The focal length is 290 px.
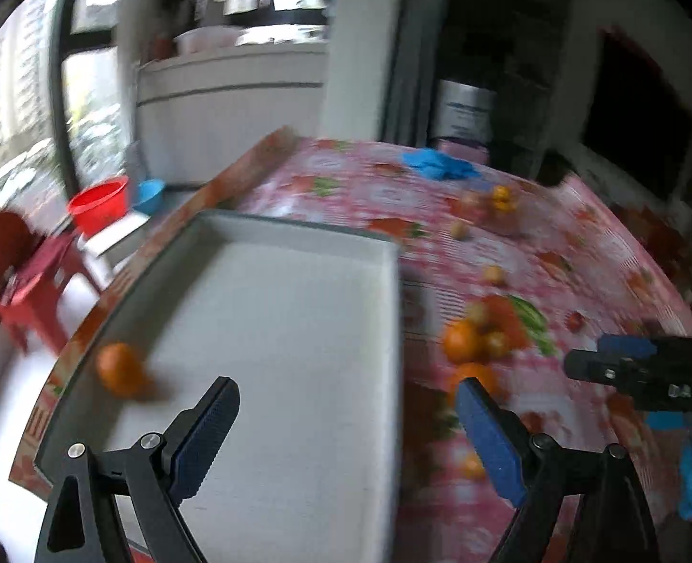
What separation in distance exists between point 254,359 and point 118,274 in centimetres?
14.8

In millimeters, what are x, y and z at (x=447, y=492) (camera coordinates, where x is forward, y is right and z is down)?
(142, 64, 131)

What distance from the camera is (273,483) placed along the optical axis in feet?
0.45

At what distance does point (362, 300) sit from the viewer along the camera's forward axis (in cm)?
26.0

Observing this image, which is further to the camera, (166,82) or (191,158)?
(191,158)

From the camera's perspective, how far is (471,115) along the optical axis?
1187 mm

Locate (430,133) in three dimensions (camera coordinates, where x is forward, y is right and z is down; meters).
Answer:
(1.313, 0.422, -0.752)

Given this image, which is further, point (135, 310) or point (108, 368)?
point (135, 310)

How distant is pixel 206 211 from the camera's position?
0.29 metres

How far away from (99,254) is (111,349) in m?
1.09

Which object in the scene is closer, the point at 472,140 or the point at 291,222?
the point at 291,222

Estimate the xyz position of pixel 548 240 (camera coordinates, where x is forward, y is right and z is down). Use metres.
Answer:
(0.422, 0.352, -0.076)

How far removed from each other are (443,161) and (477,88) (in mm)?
944

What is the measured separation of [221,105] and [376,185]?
131.7cm

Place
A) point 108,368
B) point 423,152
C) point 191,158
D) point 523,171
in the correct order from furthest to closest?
point 523,171 → point 191,158 → point 423,152 → point 108,368

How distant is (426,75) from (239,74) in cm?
91.0

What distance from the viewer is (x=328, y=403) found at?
182 millimetres

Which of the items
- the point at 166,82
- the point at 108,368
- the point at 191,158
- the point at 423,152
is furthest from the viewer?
the point at 191,158

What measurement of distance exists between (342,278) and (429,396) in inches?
5.32

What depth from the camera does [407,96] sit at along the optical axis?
3.708ft

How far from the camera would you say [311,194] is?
42.5cm

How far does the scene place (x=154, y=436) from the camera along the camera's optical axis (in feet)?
0.20

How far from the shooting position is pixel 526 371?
218 mm
